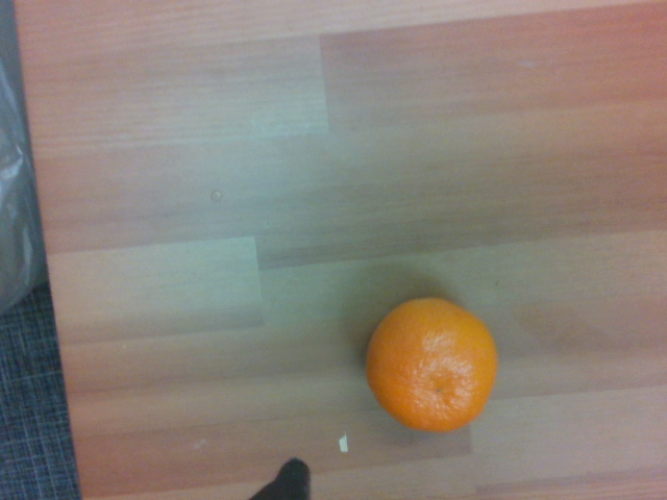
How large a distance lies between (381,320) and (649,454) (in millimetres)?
146

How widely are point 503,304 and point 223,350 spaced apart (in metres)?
0.138

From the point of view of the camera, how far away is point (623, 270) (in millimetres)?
305

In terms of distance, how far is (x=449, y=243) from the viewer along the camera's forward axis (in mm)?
304

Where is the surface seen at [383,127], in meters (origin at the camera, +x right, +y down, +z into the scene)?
(0.023, -0.055, 0.298)

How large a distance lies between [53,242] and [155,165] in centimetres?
6.1

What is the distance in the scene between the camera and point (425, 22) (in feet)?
0.966

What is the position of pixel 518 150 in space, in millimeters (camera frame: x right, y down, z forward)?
(87, -44, 300)

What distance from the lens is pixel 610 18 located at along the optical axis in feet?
0.966

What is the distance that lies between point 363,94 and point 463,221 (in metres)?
0.077

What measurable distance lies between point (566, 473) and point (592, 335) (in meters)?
0.069

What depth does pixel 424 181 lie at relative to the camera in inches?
11.86

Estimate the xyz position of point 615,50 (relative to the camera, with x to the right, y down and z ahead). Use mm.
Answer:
(130, -90, 295)

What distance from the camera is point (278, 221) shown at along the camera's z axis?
11.89 inches

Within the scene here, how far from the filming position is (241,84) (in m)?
0.296

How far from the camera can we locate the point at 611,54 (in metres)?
0.296

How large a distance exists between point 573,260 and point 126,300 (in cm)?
21.5

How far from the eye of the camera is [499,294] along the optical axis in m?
0.306
